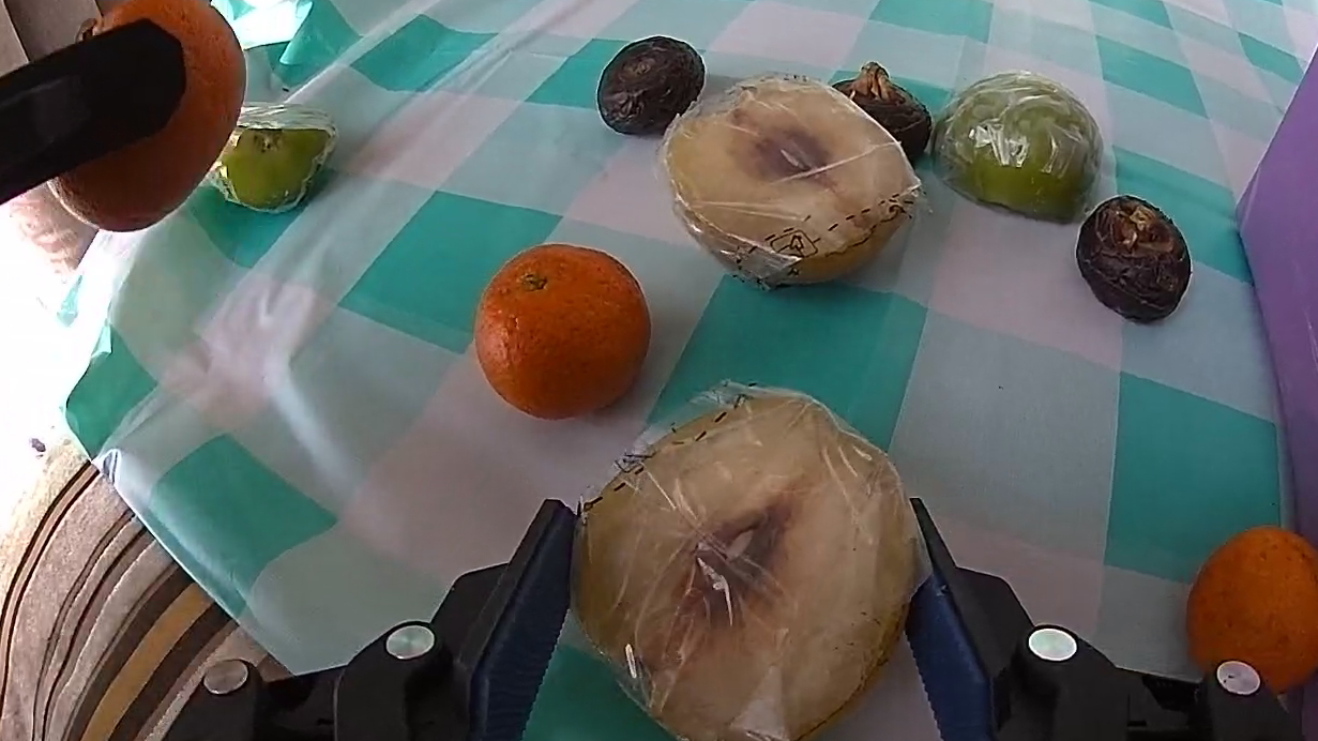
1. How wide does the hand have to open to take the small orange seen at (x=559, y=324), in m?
Probably around 0.040 meters.
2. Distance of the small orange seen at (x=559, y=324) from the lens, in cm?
It's 13.5 centimeters away.
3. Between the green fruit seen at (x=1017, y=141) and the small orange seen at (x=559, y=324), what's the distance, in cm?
13.8 centimeters or so.
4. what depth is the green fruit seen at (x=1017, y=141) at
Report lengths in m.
I'd estimate 0.174 meters.
